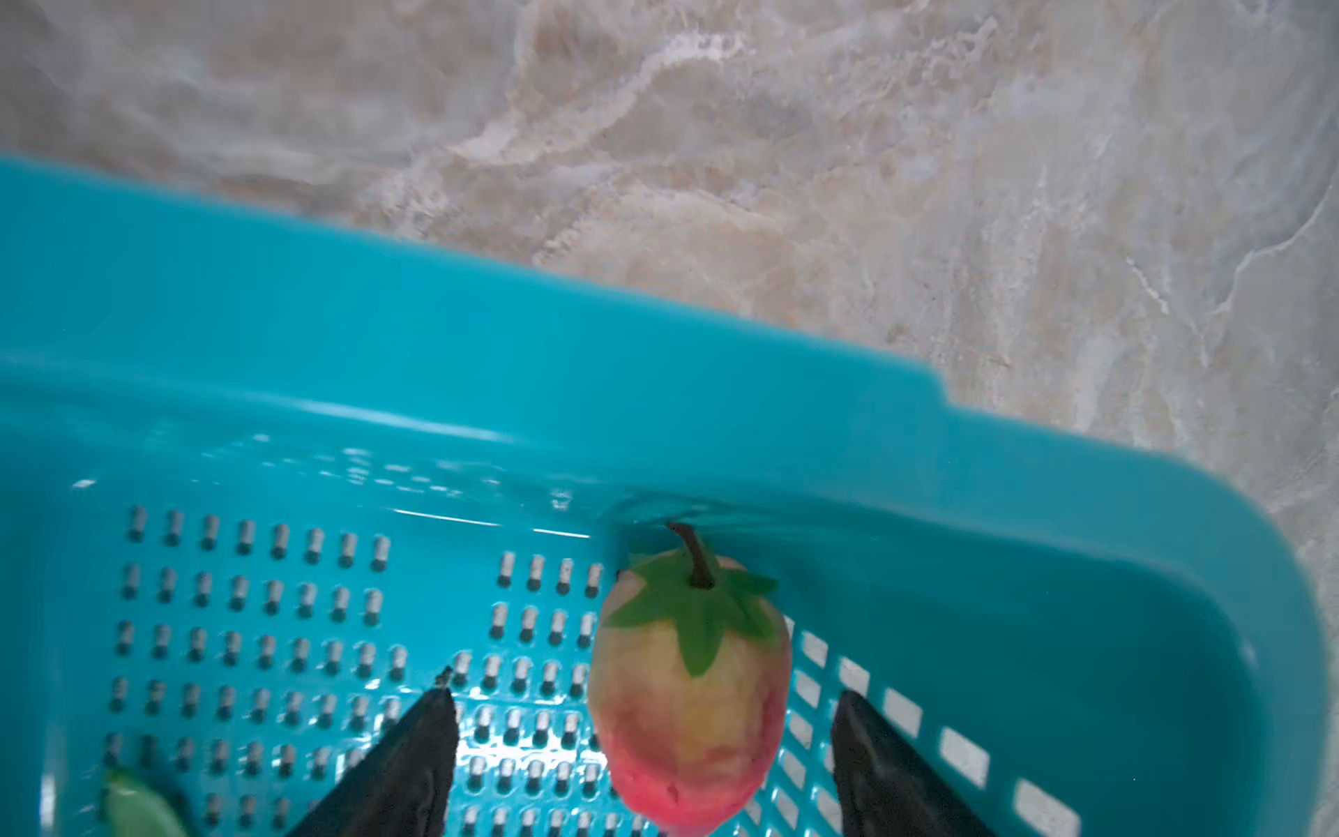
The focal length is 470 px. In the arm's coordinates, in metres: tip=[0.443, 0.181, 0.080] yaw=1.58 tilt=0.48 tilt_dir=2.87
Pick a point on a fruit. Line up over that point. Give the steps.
Fruit: at (690, 696)
Spot straight below the gripper: (652, 687)
Error right in the picture ~ 0.007 m
Error up in the picture ~ -0.001 m
Picture right, in the arm's axes = (cos(yaw), sin(yaw)) = (cos(1.58), sin(1.58)) = (-0.009, 1.000)
Picture up, in the arm's axes = (-sin(yaw), cos(yaw)) = (-1.000, -0.009)
Move = error right * picture right + error up * picture up = 0.007 * (-0.009, 1.000) + (-0.001) * (-1.000, -0.009) = (0.001, 0.007) m
Target = tip + move = (0.443, 0.181) + (0.001, 0.007) = (0.444, 0.188) m
Length of the move = sqrt(0.001**2 + 0.007**2) = 0.007 m
Lined up already (within 0.02 m)? 0.007 < 0.02, so yes
